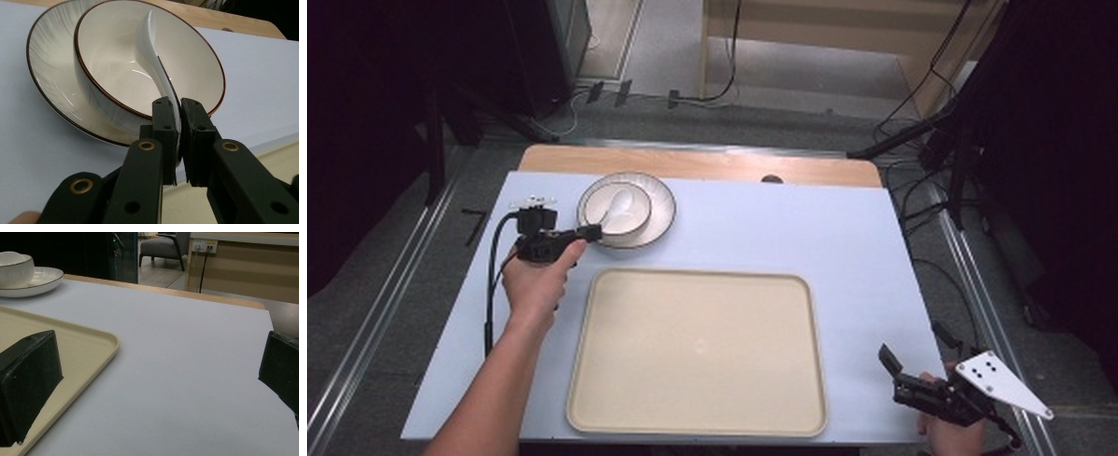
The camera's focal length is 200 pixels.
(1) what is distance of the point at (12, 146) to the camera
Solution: Around 147 millimetres.
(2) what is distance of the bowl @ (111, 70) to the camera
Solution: Around 195 millimetres.
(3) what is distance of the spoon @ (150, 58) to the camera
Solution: Around 138 millimetres.
